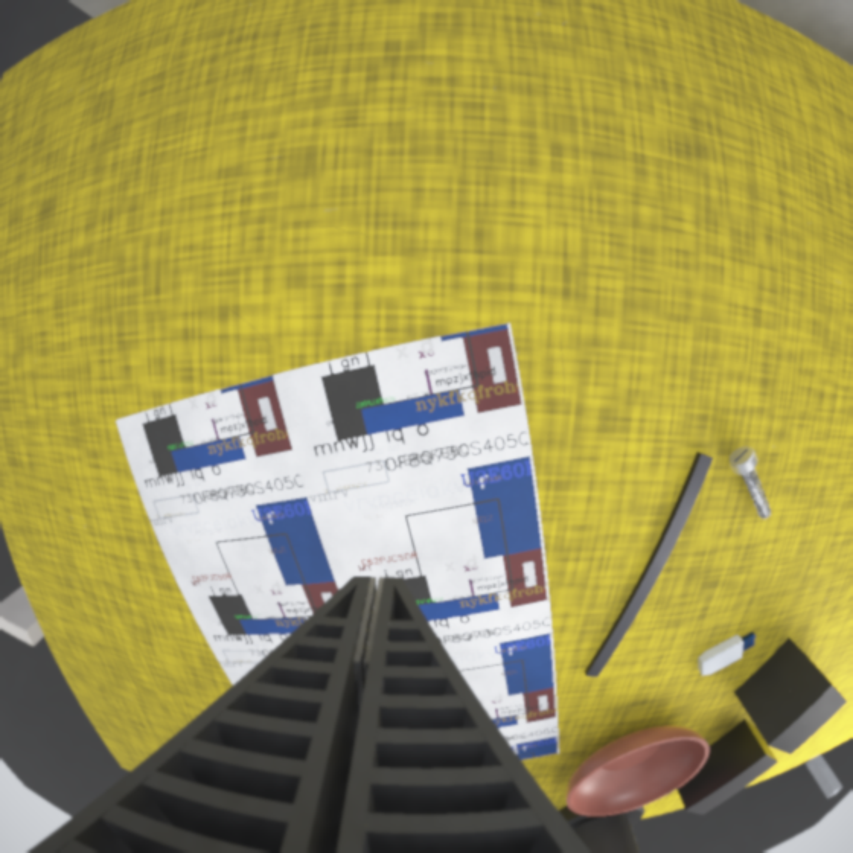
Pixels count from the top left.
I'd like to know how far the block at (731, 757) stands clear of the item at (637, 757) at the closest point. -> 27 millimeters
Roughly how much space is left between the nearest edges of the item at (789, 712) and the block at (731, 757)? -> 16 millimeters
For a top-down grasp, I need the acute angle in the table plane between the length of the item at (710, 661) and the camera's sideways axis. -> 21°
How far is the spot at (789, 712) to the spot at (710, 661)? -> 85 millimeters
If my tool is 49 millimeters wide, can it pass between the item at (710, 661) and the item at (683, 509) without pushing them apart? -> yes
